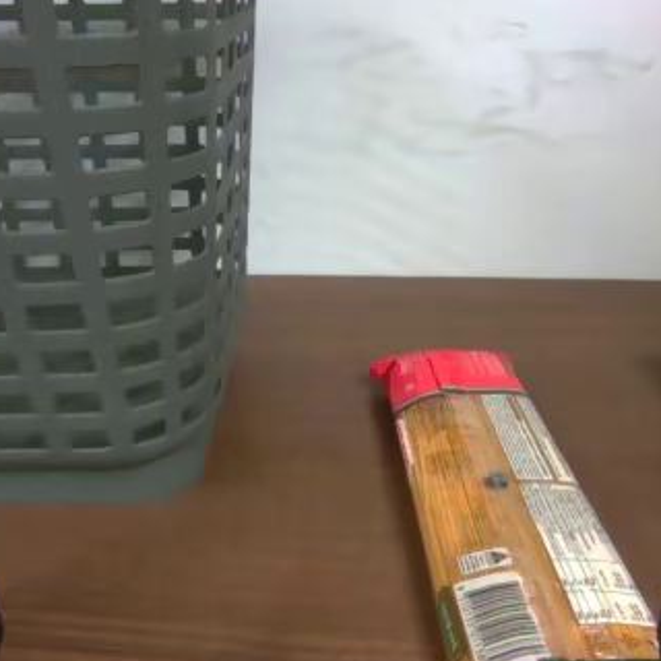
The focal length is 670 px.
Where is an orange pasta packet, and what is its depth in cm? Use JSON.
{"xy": [546, 618], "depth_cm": 25.5}
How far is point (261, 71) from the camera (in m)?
0.544
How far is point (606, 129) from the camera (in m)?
0.560
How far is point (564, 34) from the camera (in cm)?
52.4
